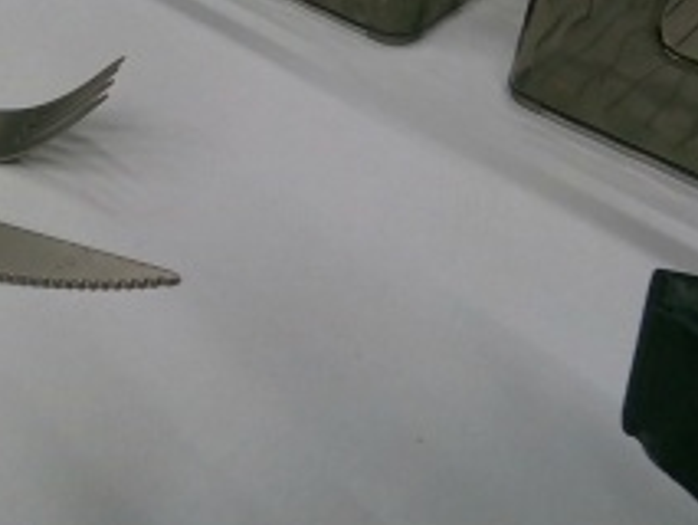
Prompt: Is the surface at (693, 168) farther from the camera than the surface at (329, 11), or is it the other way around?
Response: The surface at (329, 11)

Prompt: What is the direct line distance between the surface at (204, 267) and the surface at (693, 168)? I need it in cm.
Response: 12.8 centimetres

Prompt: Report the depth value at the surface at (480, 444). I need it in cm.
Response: 14.9 centimetres

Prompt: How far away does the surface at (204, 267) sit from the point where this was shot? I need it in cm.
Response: 17.2 centimetres

